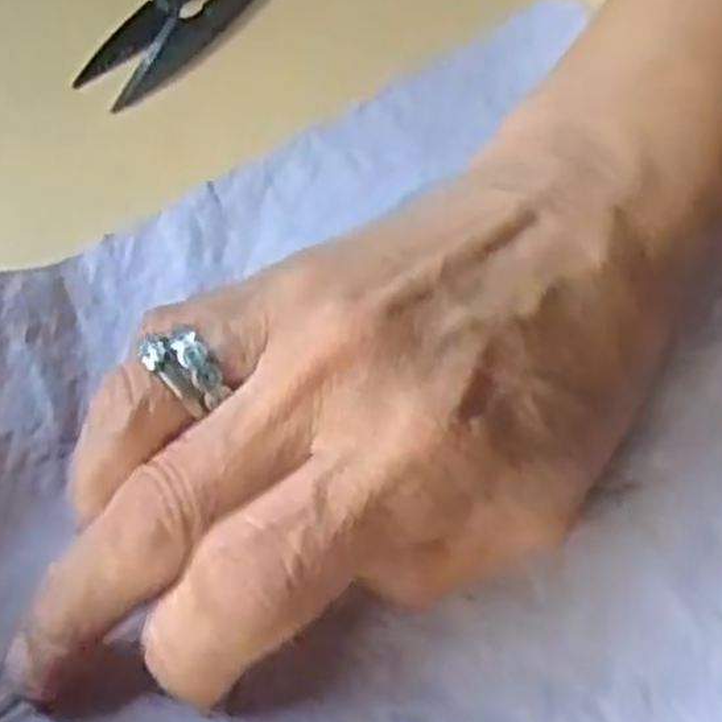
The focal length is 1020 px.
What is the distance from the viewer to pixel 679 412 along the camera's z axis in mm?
209

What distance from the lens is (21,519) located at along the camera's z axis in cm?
20.2

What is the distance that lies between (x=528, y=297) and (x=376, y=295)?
28 mm

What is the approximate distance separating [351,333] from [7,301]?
0.295ft

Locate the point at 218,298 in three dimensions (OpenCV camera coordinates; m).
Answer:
(-0.028, -0.012, 0.197)

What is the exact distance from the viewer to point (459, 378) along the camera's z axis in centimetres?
16.7

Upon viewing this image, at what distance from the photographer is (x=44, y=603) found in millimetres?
175

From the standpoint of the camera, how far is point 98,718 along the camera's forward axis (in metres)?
0.187

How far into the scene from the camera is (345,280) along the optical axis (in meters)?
0.178

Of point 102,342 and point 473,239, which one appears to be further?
point 102,342

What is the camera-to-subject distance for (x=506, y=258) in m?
0.185

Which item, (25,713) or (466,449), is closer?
(466,449)

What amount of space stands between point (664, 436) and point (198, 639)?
0.101 m

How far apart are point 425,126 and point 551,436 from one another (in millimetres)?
102

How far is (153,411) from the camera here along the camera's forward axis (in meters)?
0.171

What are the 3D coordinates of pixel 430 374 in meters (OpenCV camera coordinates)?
(0.011, 0.002, 0.166)

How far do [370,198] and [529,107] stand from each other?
0.046 metres

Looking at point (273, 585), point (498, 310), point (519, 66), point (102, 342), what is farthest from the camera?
point (519, 66)

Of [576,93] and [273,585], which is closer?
[273,585]

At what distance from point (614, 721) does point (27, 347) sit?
13.4 cm

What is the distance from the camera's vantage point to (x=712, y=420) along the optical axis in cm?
20.9

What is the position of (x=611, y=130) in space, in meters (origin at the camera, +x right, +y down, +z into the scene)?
(0.050, -0.046, 0.202)

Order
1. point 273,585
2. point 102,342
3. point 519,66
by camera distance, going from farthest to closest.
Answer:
1. point 519,66
2. point 102,342
3. point 273,585
